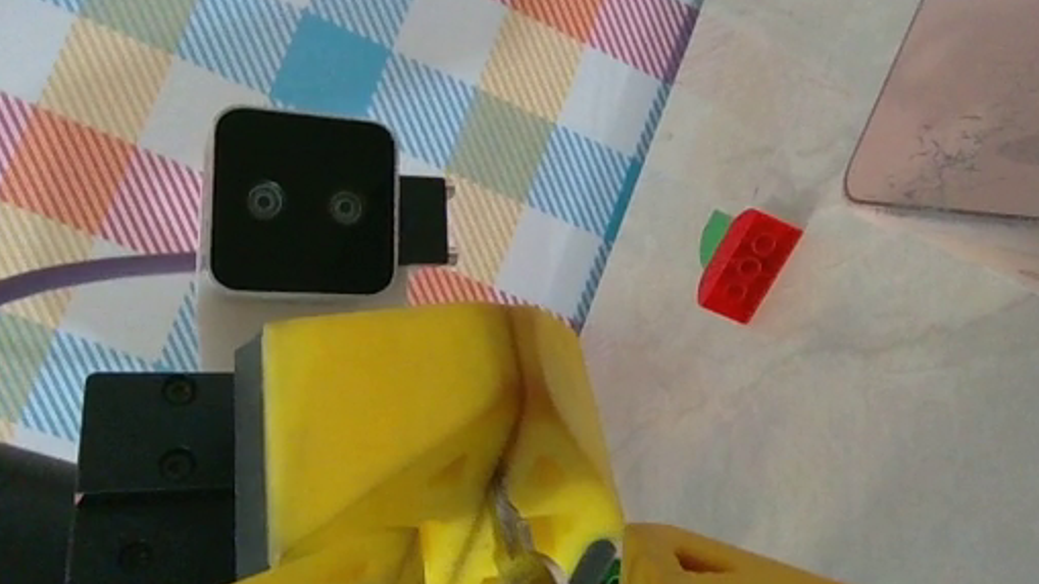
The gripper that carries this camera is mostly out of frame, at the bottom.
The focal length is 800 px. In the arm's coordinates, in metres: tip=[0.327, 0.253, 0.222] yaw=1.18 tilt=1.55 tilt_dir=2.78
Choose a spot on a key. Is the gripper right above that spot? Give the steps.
Key: pixel (523, 574)
Spot straight below the gripper: (537, 575)
Error right in the picture ≈ -0.003 m
Error up in the picture ≈ 0.002 m
Picture right, in the arm's axes = (cos(yaw), sin(yaw)) = (cos(1.18), sin(1.18)) = (0.381, 0.925)
Picture up, in the arm's axes = (-sin(yaw), cos(yaw)) = (-0.925, 0.381)
Move = error right × picture right + error up × picture up = -0.003 × (0.381, 0.925) + 0.002 × (-0.925, 0.381) = (-0.003, -0.002) m
Target = tip + move = (0.327, 0.253) + (-0.003, -0.002) = (0.324, 0.251) m
Distance to move = √((-0.003)² + (-0.002)²) = 0.004 m
Lined up (within 0.02 m)? 0.004 < 0.02, so yes
